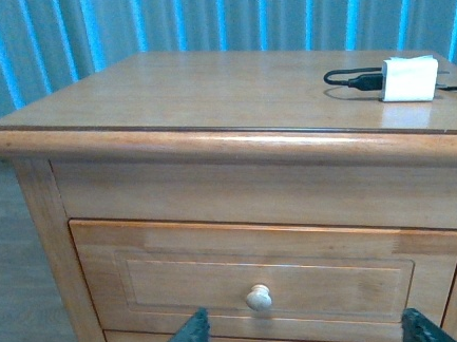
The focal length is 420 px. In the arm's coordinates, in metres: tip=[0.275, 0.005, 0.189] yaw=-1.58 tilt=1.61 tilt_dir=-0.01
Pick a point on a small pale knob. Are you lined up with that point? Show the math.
Small pale knob: pixel (260, 298)
Where the gripper would land, going straight down: below the image
Error right in the image: about -0.021 m
Error up in the image: about 0.255 m
Image right, in the arm's axes = (cos(yaw), sin(yaw)) = (cos(-1.58), sin(-1.58)) = (-0.009, -1.000)
Image up, in the arm's axes = (-sin(yaw), cos(yaw)) = (1.000, -0.009)
Move = error right * image right + error up * image up = -0.021 * (-0.009, -1.000) + 0.255 * (1.000, -0.009) = (0.255, 0.019) m
New position = tip + move = (0.275, 0.005) + (0.255, 0.019) = (0.530, 0.024) m
Distance to move = sqrt(0.255^2 + 0.019^2) = 0.256 m
Lined up (within 0.02 m)? 0.256 >= 0.02, so no
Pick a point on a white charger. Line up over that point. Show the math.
White charger: pixel (410, 78)
Where the gripper would land, going straight down: below the image
Error right in the image: about 0.125 m
Error up in the image: about 0.329 m
Image right, in the arm's axes = (cos(yaw), sin(yaw)) = (cos(-1.58), sin(-1.58)) = (-0.009, -1.000)
Image up, in the arm's axes = (-sin(yaw), cos(yaw)) = (1.000, -0.009)
Move = error right * image right + error up * image up = 0.125 * (-0.009, -1.000) + 0.329 * (1.000, -0.009) = (0.328, -0.128) m
New position = tip + move = (0.275, 0.005) + (0.328, -0.128) = (0.603, -0.123) m
Distance to move = sqrt(0.328^2 + (-0.128)^2) = 0.352 m
Already lined up (within 0.02 m)? 0.352 >= 0.02, so no
